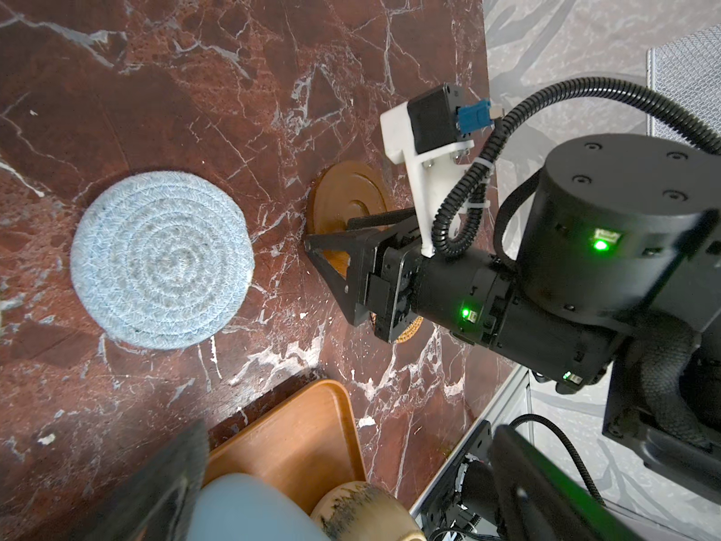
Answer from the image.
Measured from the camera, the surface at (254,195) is 23.7 cm away.
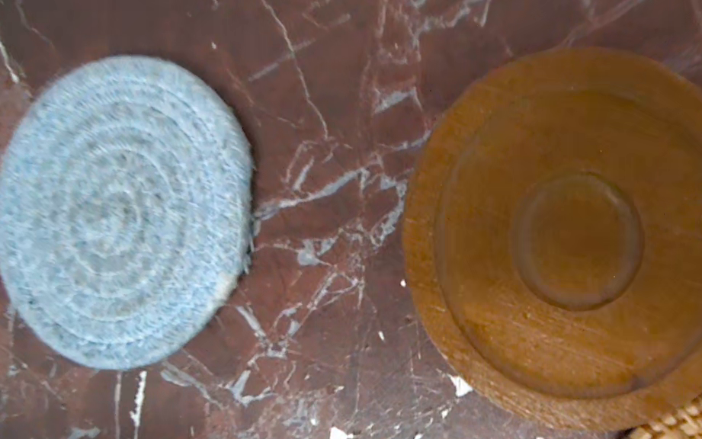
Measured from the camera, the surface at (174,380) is 21.3 cm away.
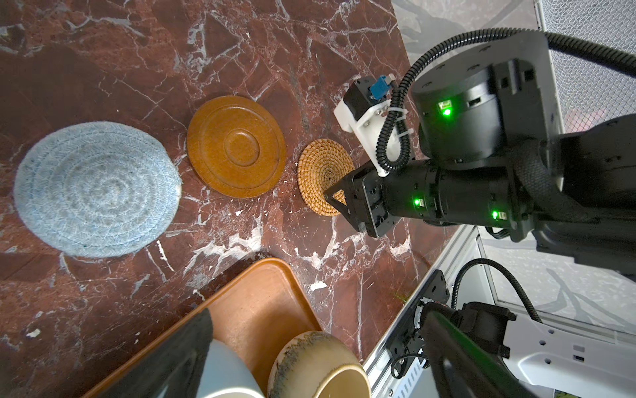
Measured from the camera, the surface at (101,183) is 19.0 cm away.
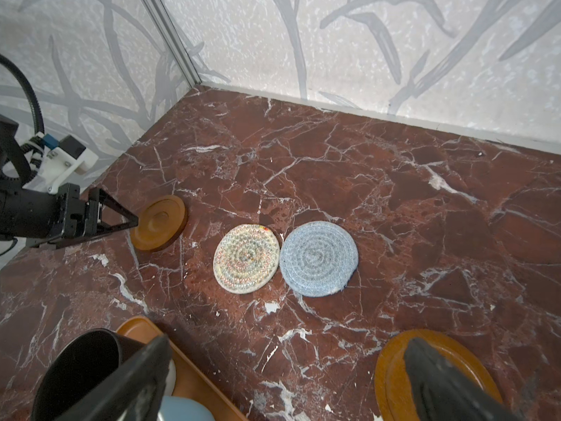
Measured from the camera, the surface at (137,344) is 26.2 cm away.
